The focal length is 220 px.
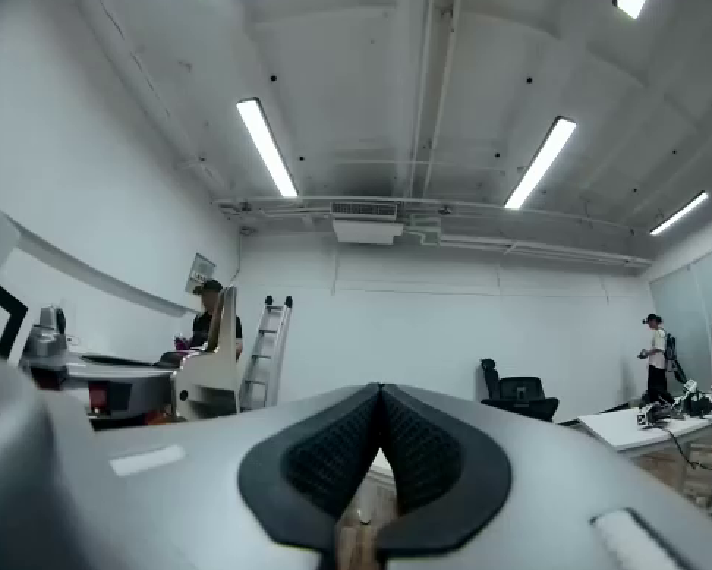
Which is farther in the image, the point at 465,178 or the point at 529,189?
the point at 465,178

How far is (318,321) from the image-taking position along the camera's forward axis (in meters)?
14.296

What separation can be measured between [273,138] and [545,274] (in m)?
18.897

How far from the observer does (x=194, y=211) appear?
1182.0 cm

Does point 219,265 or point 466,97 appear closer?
point 466,97

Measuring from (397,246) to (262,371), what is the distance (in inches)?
479.73

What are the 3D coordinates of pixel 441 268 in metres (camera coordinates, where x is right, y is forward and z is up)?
(5.825, 14.423, 1.095)

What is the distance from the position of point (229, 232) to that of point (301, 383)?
1174.2cm

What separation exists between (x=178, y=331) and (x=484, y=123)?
20.213m

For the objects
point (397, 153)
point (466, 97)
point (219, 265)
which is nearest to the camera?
point (466, 97)

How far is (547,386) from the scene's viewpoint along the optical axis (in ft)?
35.090

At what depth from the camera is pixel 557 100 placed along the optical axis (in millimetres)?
6036

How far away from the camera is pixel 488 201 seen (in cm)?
1337.9

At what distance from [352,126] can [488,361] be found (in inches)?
585.50

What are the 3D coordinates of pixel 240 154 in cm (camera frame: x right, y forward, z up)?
(-660.5, 1088.3, 723.5)

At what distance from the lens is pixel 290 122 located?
934.5cm

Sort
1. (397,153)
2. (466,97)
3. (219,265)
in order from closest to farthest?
(466,97) < (397,153) < (219,265)

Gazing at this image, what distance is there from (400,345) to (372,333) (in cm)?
185.8

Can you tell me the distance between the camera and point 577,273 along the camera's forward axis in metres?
12.728

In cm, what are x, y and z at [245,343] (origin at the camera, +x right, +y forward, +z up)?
(-754.1, 1433.5, -397.2)

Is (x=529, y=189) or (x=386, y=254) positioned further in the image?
(x=386, y=254)

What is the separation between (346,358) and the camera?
1329.7 cm

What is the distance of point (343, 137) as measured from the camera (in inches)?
396.59
